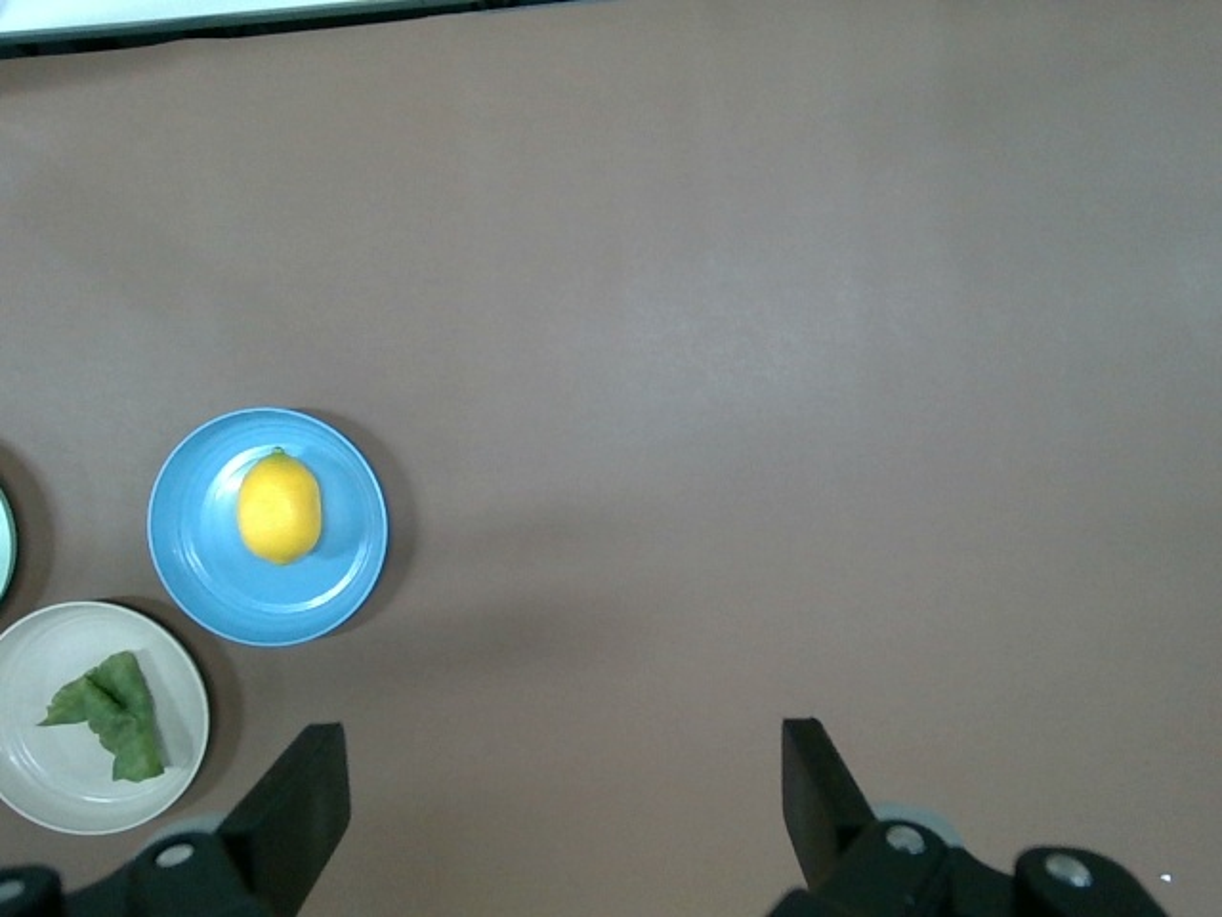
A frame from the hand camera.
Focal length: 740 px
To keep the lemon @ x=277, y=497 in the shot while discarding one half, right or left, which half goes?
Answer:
Right.
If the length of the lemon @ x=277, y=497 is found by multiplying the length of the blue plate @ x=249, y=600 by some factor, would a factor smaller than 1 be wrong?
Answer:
No.
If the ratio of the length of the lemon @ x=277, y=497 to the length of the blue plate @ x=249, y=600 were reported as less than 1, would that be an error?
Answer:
No.
